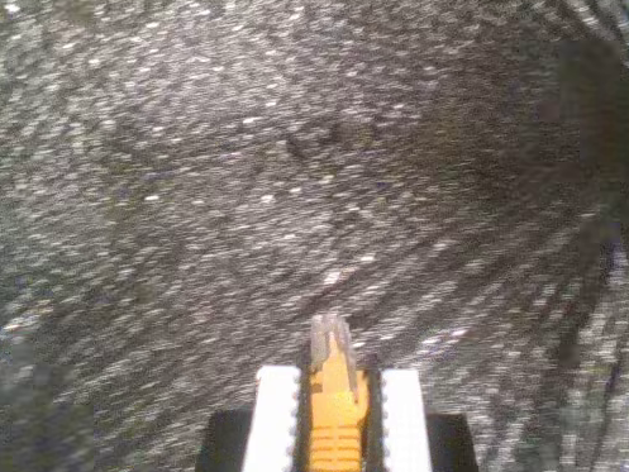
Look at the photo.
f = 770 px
Q1. What's the range from the camera to the spot at pixel x=395, y=252?
1: 212 millimetres
2: 349 millimetres
A1. 2

Q2. Need depth of the spot at pixel x=161, y=18 from the camera.
1: 169 millimetres
2: 343 millimetres
3: 696 millimetres
A2. 2

Q3. Tell me how far it is between the spot at pixel x=618, y=378 and the spot at pixel x=290, y=106.
1: 1488 millimetres
2: 388 millimetres
3: 759 millimetres
4: 198 millimetres
A3. 4

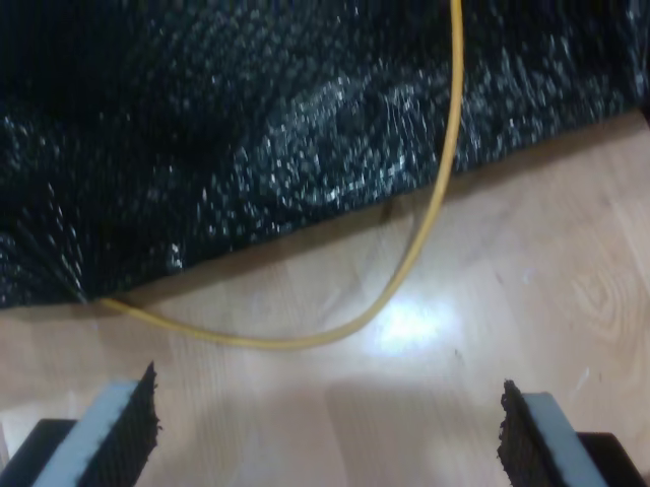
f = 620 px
Q4. What's the range from the camera to the spot at pixel x=372, y=245?
1: 909 millimetres
2: 334 millimetres
3: 551 millimetres
A4. 2

Q5. Need depth of the wooden table located at x=527, y=304 from the camera.
1: 326 millimetres
2: 156 millimetres
A5. 1

Q6. Tell me how far it is between the wooden table located at x=527, y=304 and the spot at pixel x=163, y=411.
1: 302 millimetres
2: 460 millimetres
3: 199 millimetres
4: 700 millimetres
A6. 3

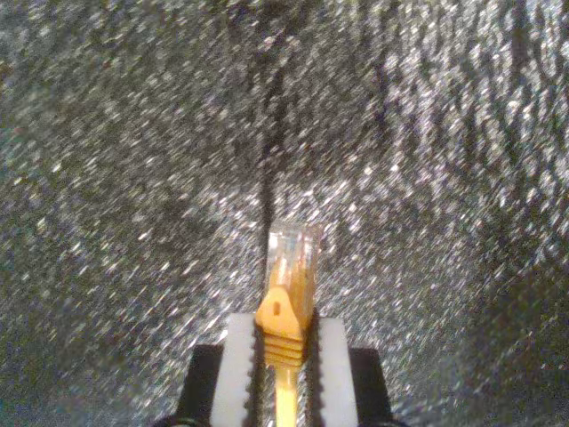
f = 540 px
Q7. What's the range from the camera to the spot at pixel x=510, y=139?
1: 241 millimetres
2: 501 millimetres
A7. 1

Q8. Need depth of the spot at pixel x=39, y=353 from the camera.
1: 182 millimetres
2: 259 millimetres
A8. 2

Q9. Tell me how far it is between the spot at pixel x=39, y=353 and the spot at pixel x=430, y=264.
1: 191 millimetres
2: 109 millimetres
3: 337 millimetres
A9. 1

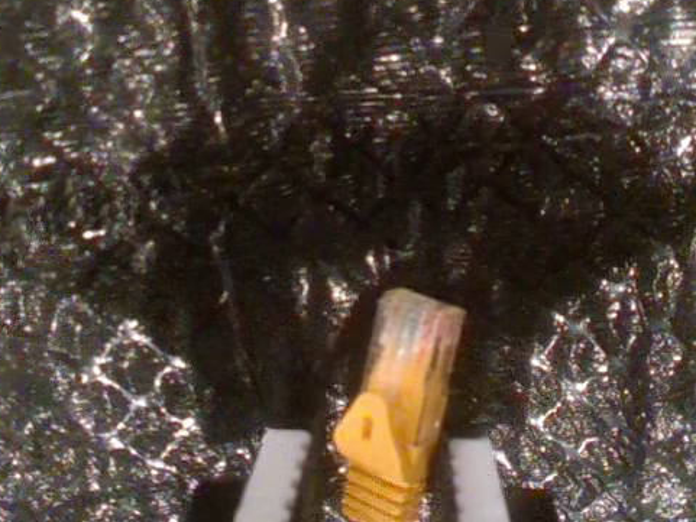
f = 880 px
Q10. What's the range from the camera to the spot at pixel x=431, y=100?
1: 121 millimetres
2: 357 millimetres
3: 208 millimetres
4: 71 millimetres
A10. 1

Q11. Need depth of the spot at pixel x=430, y=91 from the camera.
1: 57 millimetres
2: 121 millimetres
A11. 2

Q12. Tell me how far it is between the spot at pixel x=641, y=116 and the spot at pixel x=41, y=503.
1: 110 millimetres
2: 229 millimetres
A12. 1

